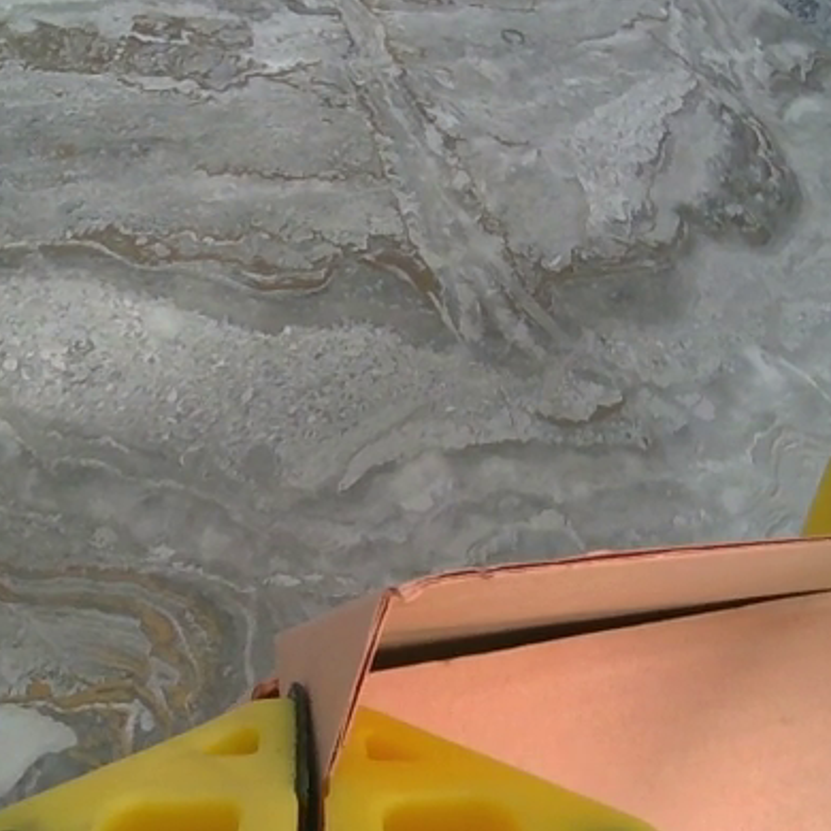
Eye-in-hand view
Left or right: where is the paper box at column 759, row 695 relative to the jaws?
Right.
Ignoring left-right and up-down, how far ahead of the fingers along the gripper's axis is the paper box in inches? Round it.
1 inch.
